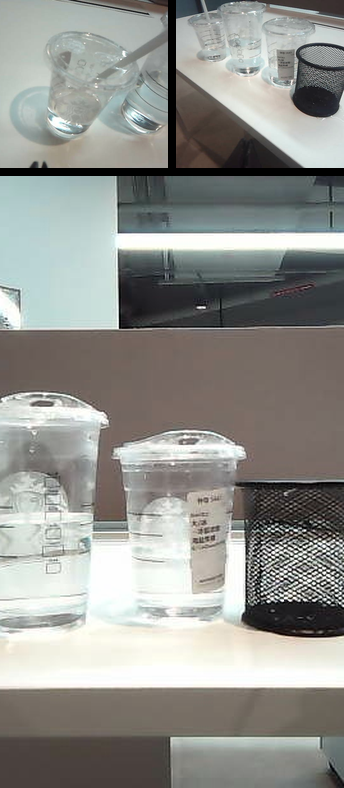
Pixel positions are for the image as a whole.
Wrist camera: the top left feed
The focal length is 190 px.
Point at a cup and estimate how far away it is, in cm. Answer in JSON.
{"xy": [84, 75], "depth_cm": 20.5}
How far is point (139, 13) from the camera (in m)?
0.656
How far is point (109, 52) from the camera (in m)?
0.210
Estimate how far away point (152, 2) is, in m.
0.788
